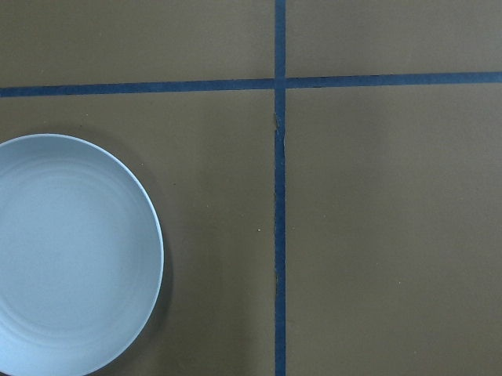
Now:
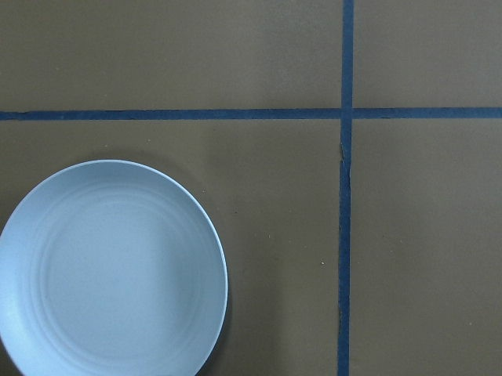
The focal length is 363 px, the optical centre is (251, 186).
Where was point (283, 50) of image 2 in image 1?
[217, 21]
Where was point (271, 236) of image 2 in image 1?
[209, 206]
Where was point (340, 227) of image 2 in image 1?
[275, 195]
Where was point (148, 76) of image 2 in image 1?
[84, 50]
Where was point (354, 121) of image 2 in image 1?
[287, 90]
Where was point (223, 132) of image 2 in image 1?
[160, 105]
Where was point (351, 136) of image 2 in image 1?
[284, 106]
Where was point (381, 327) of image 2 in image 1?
[315, 289]
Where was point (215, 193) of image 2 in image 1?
[153, 166]
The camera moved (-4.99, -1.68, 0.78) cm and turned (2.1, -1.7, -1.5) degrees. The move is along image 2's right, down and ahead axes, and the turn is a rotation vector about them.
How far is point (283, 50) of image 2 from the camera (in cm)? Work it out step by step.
In image 1: (217, 21)
Lens distortion: small
Corrected for the turn = (217, 21) rotated by (-2.1, 1.7, 1.5) degrees = (232, 36)
Shift in x = 232 - 283 = -51 px
Pixels from centre = 232 - 251 = -19 px
Depth = (focal length * move right - pixels from centre * move ahead) / shift = (363 * (-4.99) - (-19) * 0.78) / (-51) = (-1811.37 - (-14.82)) / (-51) = -1796.55 / (-51) = 35.2 cm
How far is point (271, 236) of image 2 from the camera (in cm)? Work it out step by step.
In image 1: (209, 206)
Lens distortion: small
Corrected for the turn = (209, 206) rotated by (-2.1, 1.7, 1.5) degrees = (219, 218)
Shift in x = 219 - 271 = -52 px
Pixels from centre = 219 - 251 = -32 px
Depth = (focal length * move right - pixels from centre * move ahead) / shift = (363 * (-4.99) - (-32) * 0.78) / (-52) = (-1811.37 - (-24.96)) / (-52) = -1786.41 / (-52) = 34.4 cm
